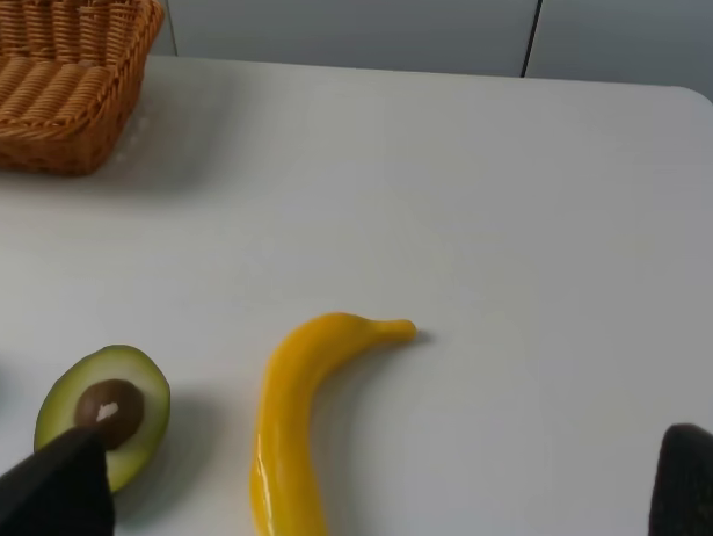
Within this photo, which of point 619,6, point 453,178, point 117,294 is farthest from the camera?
point 619,6

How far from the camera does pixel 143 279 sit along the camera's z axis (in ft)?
1.575

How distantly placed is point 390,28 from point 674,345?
1.421 ft

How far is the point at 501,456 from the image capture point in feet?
1.343

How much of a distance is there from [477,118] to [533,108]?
0.056m

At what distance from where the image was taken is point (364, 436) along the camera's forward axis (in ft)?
1.354

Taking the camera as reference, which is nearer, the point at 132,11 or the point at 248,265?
the point at 248,265

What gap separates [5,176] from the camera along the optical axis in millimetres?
539

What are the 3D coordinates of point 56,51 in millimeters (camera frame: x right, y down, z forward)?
(-261, -188, 621)

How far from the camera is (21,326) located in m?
0.449

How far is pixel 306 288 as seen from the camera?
0.482 m

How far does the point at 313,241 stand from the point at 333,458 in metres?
0.169

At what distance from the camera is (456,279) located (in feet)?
1.624

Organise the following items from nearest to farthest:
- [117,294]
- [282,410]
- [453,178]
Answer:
[282,410] < [117,294] < [453,178]

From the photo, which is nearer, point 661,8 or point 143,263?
point 143,263

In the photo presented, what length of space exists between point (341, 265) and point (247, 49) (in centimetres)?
36.2

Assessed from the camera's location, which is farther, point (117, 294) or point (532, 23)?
point (532, 23)

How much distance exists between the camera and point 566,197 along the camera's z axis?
1.822 ft

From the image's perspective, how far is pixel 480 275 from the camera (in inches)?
19.63

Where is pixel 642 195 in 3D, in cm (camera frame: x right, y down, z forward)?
(22.6, -5.7, 56.2)

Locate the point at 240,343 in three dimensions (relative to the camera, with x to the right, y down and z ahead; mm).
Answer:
(-74, 48, 450)

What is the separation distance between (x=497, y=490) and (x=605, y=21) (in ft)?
1.688

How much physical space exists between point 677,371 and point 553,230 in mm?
135
